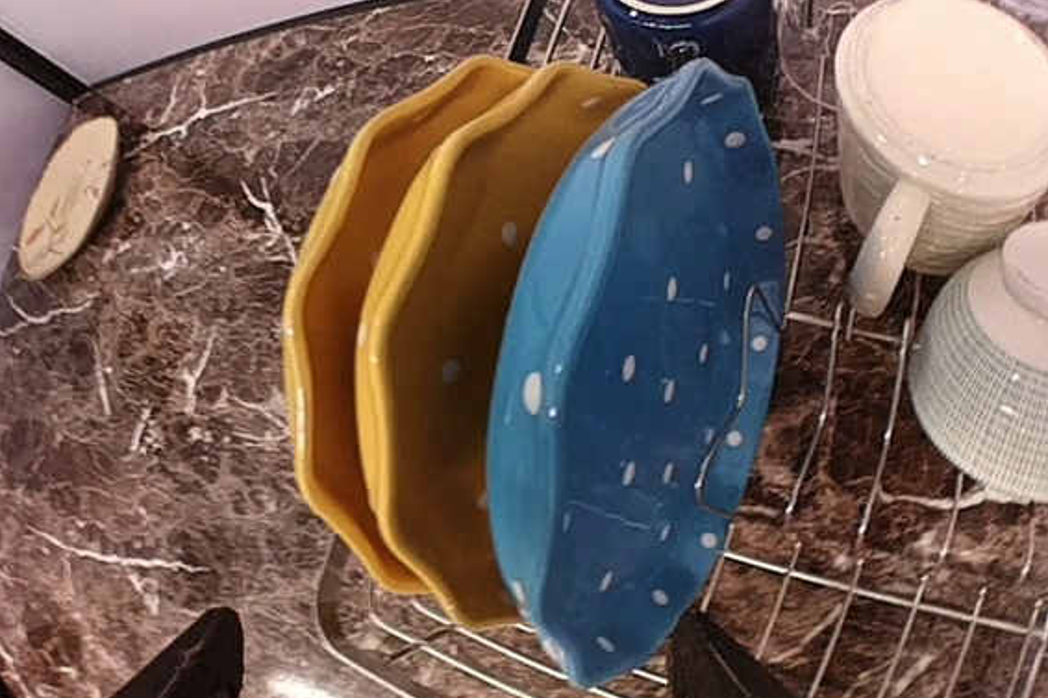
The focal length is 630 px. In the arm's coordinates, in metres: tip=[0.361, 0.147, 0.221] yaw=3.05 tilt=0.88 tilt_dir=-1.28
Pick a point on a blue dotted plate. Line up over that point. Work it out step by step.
Blue dotted plate: at (613, 528)
Where the gripper would land: (540, 618)
Offset right in the picture ~ 0.008 m
Offset up in the picture ~ 0.022 m
Picture right, in the arm's axes = (cos(yaw), sin(yaw)) = (cos(3.05), sin(3.05)) = (-0.996, 0.091)
Picture up, in the arm's axes = (-sin(yaw), cos(yaw)) = (-0.091, -0.996)
Move = offset right * picture right + offset up * picture up = 0.008 * (-0.996, 0.091) + 0.022 * (-0.091, -0.996) = (-0.010, -0.021) m
Goal = tip + move = (0.361, 0.147) + (-0.010, -0.021) = (0.351, 0.126) m
Length of the move = sqrt((-0.010)**2 + (-0.021)**2) = 0.023 m
Lined up already (within 0.02 m)? 0.023 >= 0.02, so no
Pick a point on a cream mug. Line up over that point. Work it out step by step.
Cream mug: at (950, 93)
Where the gripper would land: (540, 618)
Offset right in the picture ~ 0.153 m
Offset up in the picture ~ 0.155 m
Picture right, in the arm's axes = (cos(yaw), sin(yaw)) = (cos(3.05), sin(3.05)) = (-0.996, 0.091)
Picture up, in the arm's axes = (-sin(yaw), cos(yaw)) = (-0.091, -0.996)
Move = offset right * picture right + offset up * picture up = 0.153 * (-0.996, 0.091) + 0.155 * (-0.091, -0.996) = (-0.166, -0.140) m
Goal = tip + move = (0.361, 0.147) + (-0.166, -0.140) = (0.195, 0.007) m
Length of the move = sqrt((-0.166)**2 + (-0.140)**2) = 0.217 m
Lined up already (within 0.02 m)? 0.217 >= 0.02, so no
